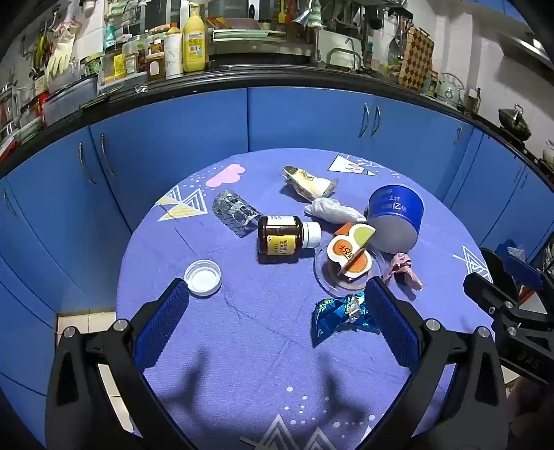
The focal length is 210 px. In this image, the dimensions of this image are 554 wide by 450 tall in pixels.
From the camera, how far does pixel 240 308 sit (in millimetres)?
199

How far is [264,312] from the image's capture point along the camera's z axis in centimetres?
19.8

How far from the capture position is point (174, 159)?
44.4 centimetres

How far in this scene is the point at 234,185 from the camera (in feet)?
1.165

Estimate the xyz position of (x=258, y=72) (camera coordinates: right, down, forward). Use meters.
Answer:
(-0.040, -0.335, 0.392)

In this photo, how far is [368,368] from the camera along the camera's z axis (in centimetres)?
15.4

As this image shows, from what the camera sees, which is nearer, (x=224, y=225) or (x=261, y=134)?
(x=224, y=225)

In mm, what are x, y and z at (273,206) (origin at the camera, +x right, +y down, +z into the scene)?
(-4, -25, 321)

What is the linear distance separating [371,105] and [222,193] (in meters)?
0.531

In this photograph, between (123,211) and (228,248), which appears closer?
(228,248)

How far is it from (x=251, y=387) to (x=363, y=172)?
1.402ft

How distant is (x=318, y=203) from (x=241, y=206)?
0.102m

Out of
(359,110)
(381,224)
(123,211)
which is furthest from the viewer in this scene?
(359,110)

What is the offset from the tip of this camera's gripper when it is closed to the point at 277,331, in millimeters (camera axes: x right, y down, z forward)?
(1, 68, 54)

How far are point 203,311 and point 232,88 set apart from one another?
42.8 cm

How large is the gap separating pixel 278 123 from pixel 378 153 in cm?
41.3

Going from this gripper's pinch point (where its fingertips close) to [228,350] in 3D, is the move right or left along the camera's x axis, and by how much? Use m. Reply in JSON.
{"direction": "left", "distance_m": 0.043}

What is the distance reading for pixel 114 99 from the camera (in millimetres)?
292

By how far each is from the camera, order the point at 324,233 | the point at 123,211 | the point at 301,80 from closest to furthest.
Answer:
the point at 324,233 → the point at 301,80 → the point at 123,211

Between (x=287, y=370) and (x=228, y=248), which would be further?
(x=228, y=248)

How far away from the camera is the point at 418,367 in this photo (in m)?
0.045

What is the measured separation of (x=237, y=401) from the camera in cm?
13.1

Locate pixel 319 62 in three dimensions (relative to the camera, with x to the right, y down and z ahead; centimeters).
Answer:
(19.1, -69.8, 72.8)

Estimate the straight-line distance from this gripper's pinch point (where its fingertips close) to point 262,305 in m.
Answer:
0.089

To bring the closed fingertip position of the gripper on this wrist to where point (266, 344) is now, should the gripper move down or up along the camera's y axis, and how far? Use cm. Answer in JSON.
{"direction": "down", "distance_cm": 7.7}

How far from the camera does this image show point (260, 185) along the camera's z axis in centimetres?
35.9

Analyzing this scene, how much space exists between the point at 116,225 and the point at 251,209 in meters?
0.460
